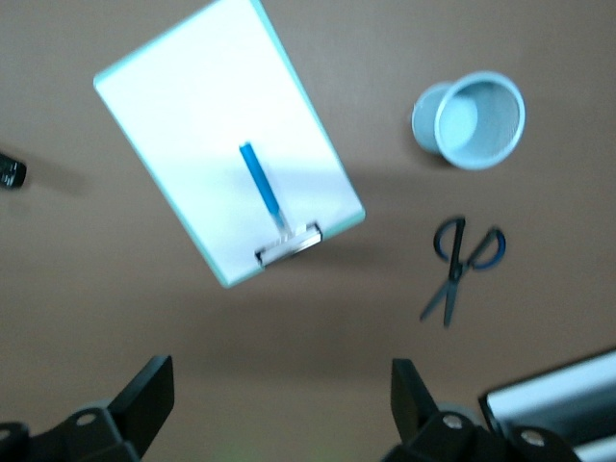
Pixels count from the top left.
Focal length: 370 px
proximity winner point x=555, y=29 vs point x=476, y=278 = point x=555, y=29
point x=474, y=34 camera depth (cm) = 43.2
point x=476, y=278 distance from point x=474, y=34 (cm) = 31.3
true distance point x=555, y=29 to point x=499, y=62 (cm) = 7.0
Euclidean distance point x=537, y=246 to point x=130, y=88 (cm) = 56.8
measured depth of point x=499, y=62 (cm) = 44.0
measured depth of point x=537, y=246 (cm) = 50.7
